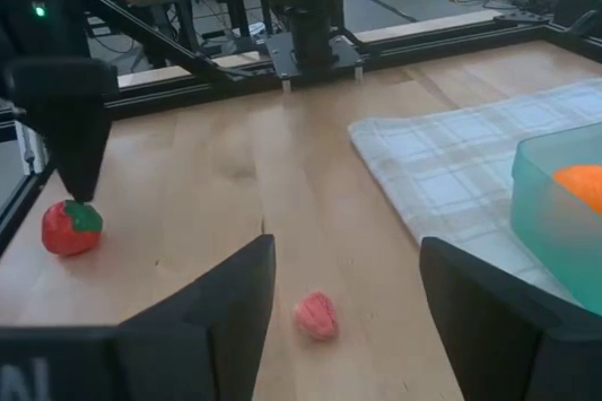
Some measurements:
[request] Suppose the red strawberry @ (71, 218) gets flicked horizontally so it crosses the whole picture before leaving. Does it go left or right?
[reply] right
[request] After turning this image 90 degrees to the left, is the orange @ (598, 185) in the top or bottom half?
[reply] top
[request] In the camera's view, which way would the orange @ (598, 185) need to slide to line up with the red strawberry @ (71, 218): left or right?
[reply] left
